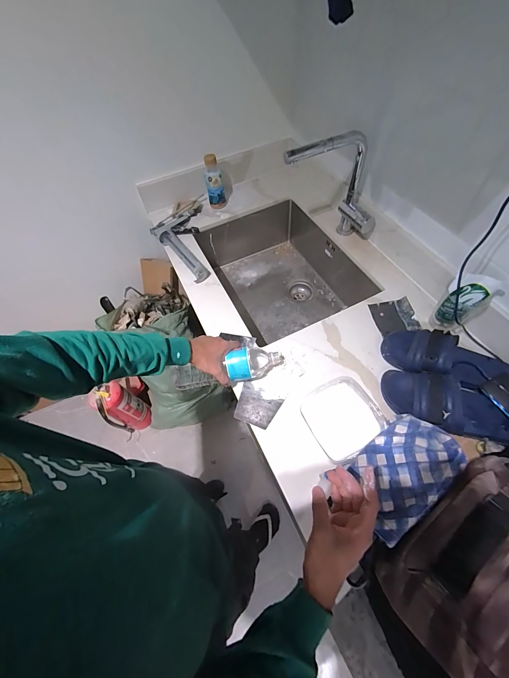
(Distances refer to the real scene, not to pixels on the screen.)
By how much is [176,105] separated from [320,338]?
2.849ft

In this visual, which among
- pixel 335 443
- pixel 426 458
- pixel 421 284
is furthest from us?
pixel 421 284

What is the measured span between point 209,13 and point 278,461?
1073mm

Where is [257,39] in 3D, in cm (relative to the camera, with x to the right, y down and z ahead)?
(0.9, -83.1, 79.0)

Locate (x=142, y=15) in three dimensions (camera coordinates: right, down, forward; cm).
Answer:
(-25.8, -74.8, 65.7)

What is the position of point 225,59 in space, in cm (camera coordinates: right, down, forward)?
(-8.3, -81.3, 82.9)

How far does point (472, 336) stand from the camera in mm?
712

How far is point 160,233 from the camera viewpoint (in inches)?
37.82

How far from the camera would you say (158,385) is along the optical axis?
1173 mm

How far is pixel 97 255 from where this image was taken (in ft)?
3.756

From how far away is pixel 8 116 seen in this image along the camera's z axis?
694 millimetres

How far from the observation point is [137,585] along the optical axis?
0.259m

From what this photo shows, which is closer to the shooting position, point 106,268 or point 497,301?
point 497,301

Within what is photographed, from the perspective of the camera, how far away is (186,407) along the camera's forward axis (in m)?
1.407

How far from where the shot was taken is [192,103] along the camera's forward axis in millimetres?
911

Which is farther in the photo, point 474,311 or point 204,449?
point 204,449

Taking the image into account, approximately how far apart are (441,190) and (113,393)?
1.306 m

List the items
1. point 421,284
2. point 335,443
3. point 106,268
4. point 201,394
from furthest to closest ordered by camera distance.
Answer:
point 201,394, point 106,268, point 421,284, point 335,443

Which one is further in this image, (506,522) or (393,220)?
(393,220)

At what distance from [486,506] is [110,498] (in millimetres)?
548

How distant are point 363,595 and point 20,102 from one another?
127.1 cm

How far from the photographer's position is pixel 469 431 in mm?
570

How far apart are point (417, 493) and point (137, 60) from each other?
119.4cm
